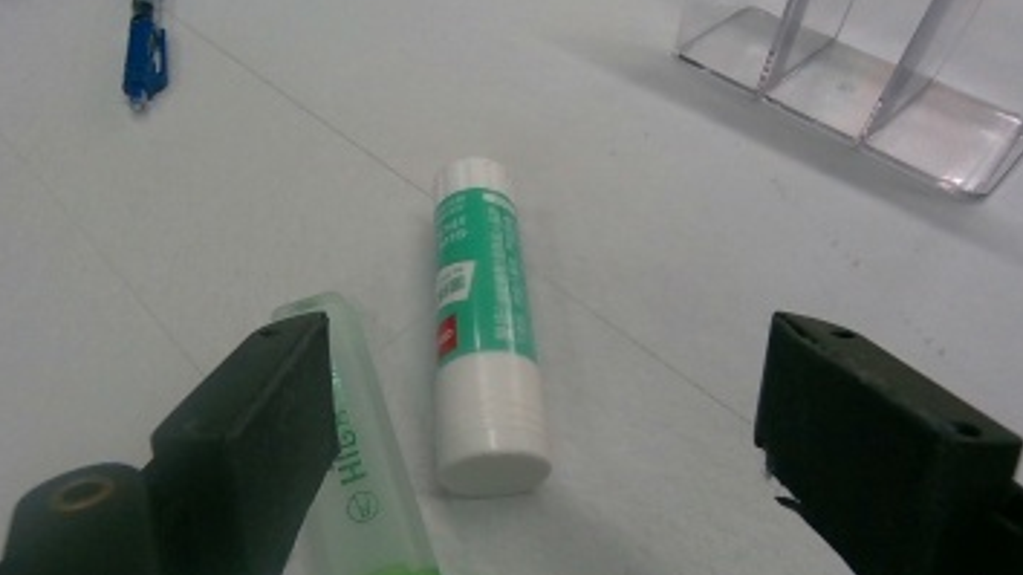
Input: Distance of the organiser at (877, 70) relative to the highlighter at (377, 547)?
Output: roughly 229 mm
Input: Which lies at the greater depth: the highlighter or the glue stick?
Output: the glue stick
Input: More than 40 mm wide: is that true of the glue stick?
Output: no
